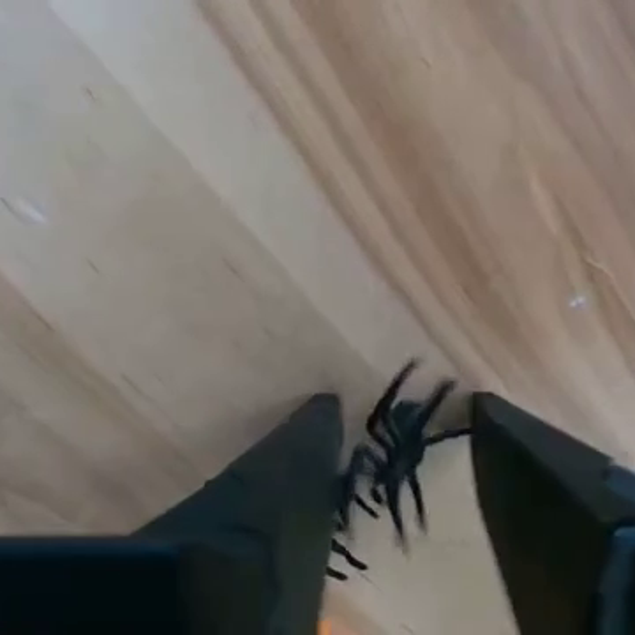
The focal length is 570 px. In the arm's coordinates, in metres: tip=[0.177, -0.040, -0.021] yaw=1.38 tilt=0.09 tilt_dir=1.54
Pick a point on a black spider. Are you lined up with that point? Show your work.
Black spider: pixel (390, 463)
Spot straight below the gripper: (412, 415)
Offset right in the picture ~ -0.004 m
Offset up in the picture ~ -0.009 m
Picture right, in the arm's axes = (cos(yaw), sin(yaw)) = (cos(1.38), sin(1.38)) = (0.190, 0.982)
Picture up, in the arm's axes = (-sin(yaw), cos(yaw)) = (-0.982, 0.190)
Move = offset right * picture right + offset up * picture up = -0.004 * (0.190, 0.982) + (-0.009) * (-0.982, 0.190) = (0.008, -0.006) m
Goal = tip + move = (0.177, -0.040) + (0.008, -0.006) = (0.185, -0.046) m
Length of the move = sqrt(0.008**2 + (-0.006)**2) = 0.010 m
Lined up (within 0.02 m)? 0.010 < 0.02, so yes
